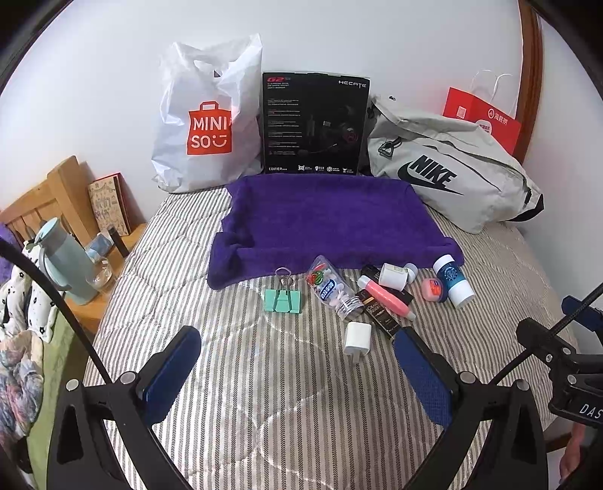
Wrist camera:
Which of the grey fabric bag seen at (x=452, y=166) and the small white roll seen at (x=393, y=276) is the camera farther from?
grey fabric bag
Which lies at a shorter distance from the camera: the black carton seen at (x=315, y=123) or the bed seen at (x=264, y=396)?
bed
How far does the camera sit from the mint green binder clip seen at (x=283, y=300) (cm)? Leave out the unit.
26.7
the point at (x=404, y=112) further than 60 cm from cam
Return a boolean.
False
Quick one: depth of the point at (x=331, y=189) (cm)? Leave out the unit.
43.4
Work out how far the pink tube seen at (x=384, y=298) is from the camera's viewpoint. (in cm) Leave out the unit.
26.8
